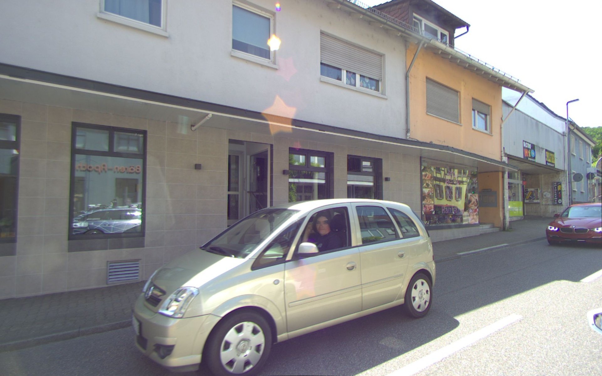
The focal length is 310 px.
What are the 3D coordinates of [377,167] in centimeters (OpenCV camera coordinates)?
(230, -68, 955)

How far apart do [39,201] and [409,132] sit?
9.74 meters

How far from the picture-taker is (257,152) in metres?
9.12

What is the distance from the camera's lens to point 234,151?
8.86m

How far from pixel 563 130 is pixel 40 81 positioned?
97.6 ft

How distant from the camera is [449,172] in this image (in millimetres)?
13124

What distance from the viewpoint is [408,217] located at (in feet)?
14.8

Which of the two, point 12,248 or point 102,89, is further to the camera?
point 12,248

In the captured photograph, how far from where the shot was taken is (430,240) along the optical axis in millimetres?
4516

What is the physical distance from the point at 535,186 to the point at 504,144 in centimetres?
1061

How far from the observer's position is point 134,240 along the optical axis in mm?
5846

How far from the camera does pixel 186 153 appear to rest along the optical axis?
638 cm

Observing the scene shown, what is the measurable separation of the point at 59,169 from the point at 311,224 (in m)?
4.65

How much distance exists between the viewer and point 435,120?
37.7ft

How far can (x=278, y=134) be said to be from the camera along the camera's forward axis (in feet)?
24.8

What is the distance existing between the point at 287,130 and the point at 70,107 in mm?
4321

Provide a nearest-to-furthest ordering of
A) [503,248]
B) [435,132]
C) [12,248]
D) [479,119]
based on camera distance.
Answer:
[12,248] < [503,248] < [435,132] < [479,119]

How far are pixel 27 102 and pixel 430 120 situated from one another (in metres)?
11.1

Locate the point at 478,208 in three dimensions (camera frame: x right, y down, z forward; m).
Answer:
(8.74, 0.88, 15.35)

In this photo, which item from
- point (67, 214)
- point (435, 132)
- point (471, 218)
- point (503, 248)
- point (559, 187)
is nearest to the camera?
point (67, 214)

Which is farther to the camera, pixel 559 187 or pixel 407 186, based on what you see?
pixel 559 187

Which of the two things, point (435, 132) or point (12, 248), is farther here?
point (435, 132)

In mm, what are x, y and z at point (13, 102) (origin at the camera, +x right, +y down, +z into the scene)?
(-4665, -1352, 4971)
